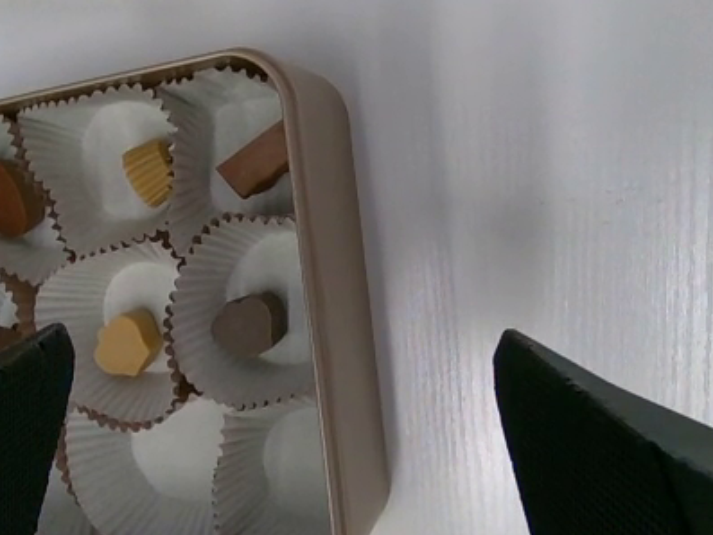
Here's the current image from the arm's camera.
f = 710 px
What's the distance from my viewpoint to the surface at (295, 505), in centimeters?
It's 28.4 centimeters away.
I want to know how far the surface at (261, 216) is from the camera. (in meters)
Roughly 0.269 meters from the viewpoint.
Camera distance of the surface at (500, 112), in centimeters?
Its depth is about 25.0 centimeters.
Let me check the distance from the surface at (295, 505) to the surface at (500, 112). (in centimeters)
It's about 17.1 centimeters.
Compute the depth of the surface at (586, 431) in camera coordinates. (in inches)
The depth is 4.2 inches.
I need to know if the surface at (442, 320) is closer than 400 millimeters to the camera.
Yep.
